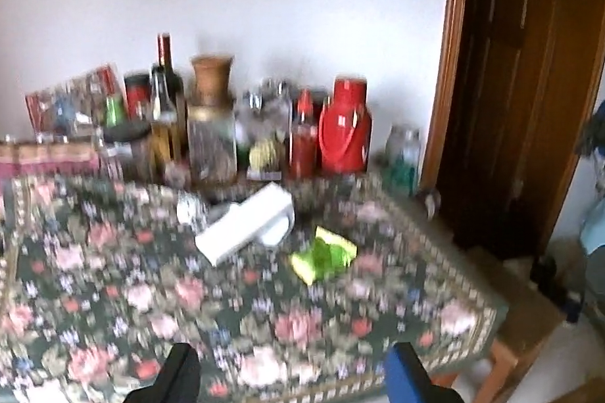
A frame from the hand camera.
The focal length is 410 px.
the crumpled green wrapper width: 5.9cm
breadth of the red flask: 10.4cm
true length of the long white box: 16.0cm
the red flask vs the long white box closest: the long white box
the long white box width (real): 6.7cm
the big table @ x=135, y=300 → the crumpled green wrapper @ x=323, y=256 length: 26.8cm
